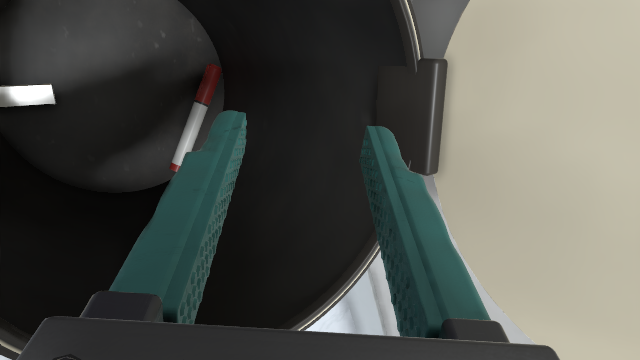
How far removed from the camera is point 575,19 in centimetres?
17.6

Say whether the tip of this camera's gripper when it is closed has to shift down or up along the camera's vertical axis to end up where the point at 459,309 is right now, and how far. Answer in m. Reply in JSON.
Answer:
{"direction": "down", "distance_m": 0.045}

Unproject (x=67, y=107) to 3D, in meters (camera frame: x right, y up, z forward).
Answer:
(-0.260, 0.075, 0.410)

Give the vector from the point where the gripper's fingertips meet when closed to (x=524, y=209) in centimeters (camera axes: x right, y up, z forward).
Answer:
(11.5, -3.4, 4.4)

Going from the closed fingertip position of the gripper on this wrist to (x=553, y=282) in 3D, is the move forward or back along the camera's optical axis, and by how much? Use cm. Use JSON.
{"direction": "forward", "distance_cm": 4.0}

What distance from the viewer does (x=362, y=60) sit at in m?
0.272

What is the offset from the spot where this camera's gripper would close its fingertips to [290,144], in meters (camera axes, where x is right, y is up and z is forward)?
(-0.021, 0.015, 0.202)

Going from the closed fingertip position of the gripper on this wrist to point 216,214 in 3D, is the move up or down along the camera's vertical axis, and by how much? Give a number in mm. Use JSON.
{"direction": "down", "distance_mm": 27}

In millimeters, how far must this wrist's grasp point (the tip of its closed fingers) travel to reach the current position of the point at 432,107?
100

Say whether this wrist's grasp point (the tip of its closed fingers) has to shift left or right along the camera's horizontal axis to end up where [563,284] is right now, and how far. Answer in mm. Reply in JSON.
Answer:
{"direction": "right", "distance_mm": 130}

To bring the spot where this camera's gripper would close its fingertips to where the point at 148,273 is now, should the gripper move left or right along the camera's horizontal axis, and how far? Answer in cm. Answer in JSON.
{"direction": "left", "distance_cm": 2.9}

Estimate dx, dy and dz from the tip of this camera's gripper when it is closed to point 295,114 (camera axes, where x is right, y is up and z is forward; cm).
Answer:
(-1.6, 4.2, 19.8)

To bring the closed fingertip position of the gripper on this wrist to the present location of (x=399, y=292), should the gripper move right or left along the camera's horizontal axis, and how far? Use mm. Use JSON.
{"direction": "right", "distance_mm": 26}

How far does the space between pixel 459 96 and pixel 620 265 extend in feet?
0.373

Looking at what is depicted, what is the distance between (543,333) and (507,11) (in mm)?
171

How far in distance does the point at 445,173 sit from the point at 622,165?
0.297ft

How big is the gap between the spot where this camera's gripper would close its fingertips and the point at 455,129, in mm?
110

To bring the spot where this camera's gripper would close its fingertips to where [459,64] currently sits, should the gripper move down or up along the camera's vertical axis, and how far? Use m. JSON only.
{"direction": "up", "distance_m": 0.047}

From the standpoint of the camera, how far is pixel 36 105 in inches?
15.26

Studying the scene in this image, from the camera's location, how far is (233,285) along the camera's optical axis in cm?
27.9
